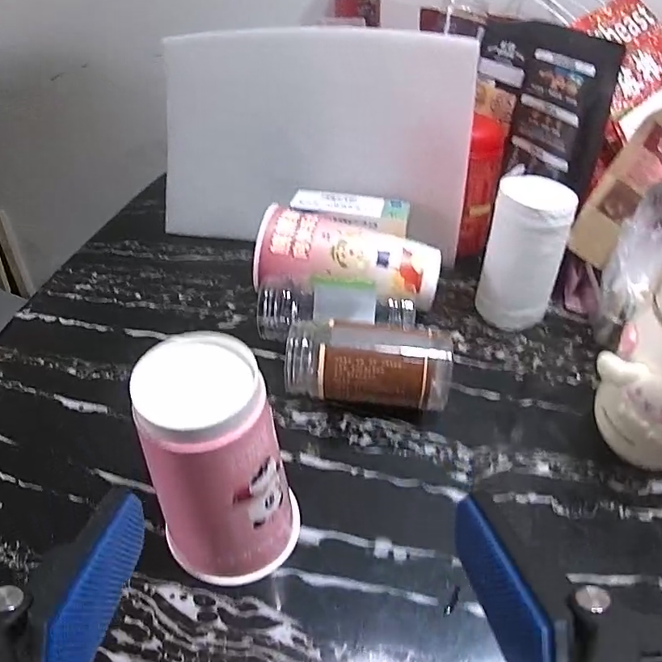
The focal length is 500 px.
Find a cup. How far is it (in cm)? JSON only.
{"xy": [200, 406], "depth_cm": 21.2}
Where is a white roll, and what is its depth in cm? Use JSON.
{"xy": [536, 209], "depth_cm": 36.8}
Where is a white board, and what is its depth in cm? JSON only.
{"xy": [271, 114], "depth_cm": 49.1}
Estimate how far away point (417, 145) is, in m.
0.454
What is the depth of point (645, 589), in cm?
25.4
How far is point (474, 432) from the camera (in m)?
0.367
